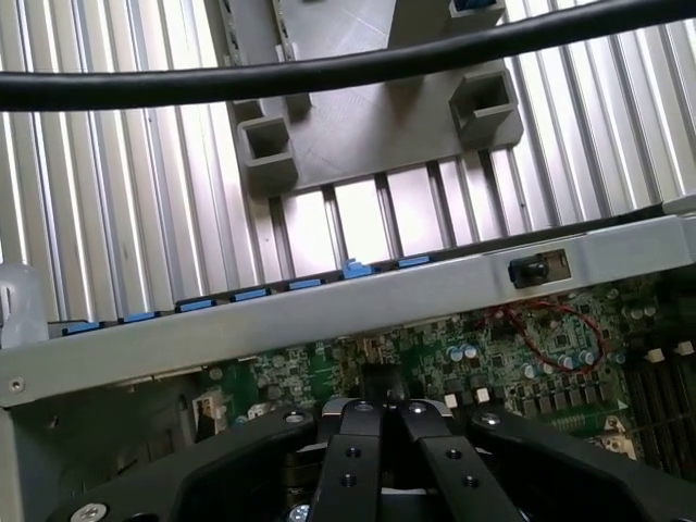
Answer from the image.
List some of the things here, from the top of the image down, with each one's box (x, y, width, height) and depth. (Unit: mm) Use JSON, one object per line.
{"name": "gray plastic bracket", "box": [449, 69, 69, 79], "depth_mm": 296}
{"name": "gray plastic bracket", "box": [238, 116, 60, 82], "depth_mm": 268}
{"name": "blue plastic clip", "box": [343, 258, 32, 21], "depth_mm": 166}
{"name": "green circuit board", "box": [201, 276, 460, 161], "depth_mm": 274}
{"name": "red wire", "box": [484, 301, 123, 73], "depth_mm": 279}

